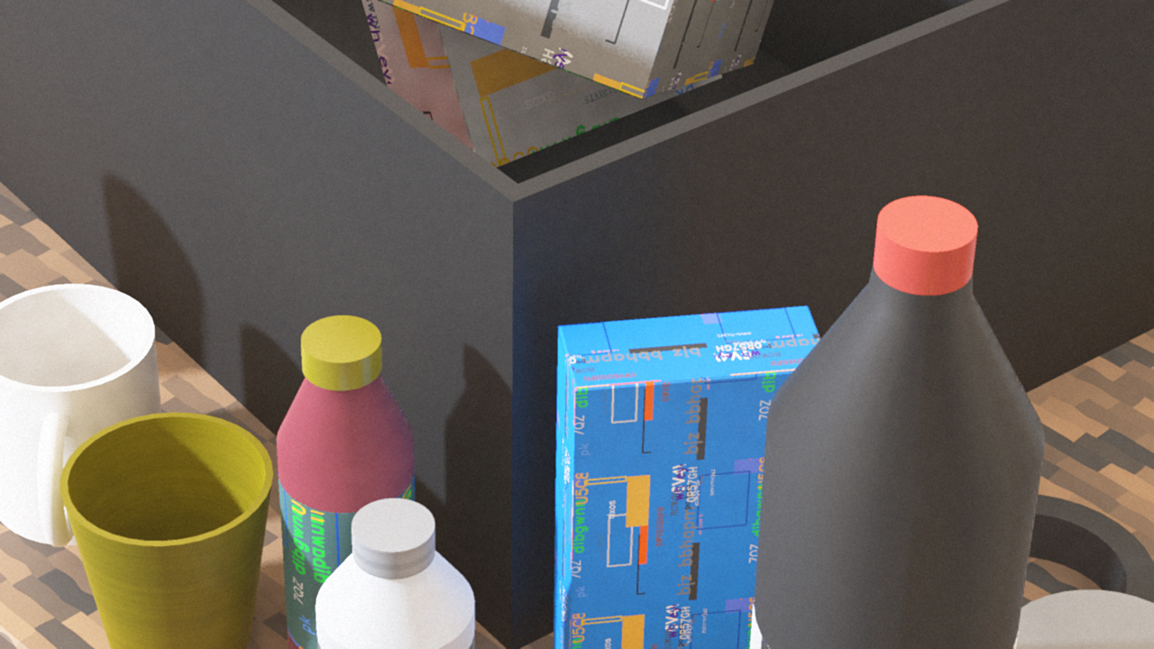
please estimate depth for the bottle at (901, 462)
Approx. 865mm.

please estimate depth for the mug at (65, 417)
Approx. 1163mm.

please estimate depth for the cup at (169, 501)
Approx. 1162mm.

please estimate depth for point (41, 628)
Approx. 1162mm.

